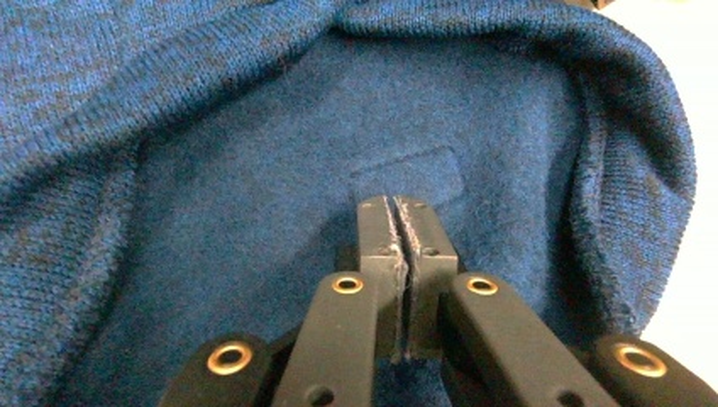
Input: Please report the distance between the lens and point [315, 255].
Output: 9.2 cm.
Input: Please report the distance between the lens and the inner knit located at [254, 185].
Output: 9.3 cm.
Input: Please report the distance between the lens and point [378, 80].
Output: 10.2 cm.
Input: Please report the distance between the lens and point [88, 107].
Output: 8.5 cm.
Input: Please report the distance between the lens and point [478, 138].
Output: 10.2 cm.
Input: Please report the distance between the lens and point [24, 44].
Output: 9.6 cm.
